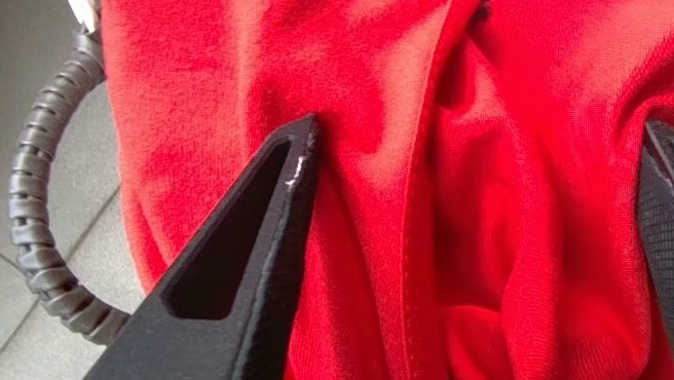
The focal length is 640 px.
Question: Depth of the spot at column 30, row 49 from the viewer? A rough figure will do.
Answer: 25 inches

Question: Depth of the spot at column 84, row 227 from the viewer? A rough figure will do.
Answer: 28 inches

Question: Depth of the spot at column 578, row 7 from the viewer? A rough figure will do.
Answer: 5 inches

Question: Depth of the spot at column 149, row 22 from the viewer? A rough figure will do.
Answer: 6 inches

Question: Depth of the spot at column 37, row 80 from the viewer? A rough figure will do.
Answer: 25 inches

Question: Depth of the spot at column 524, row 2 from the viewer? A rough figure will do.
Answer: 5 inches

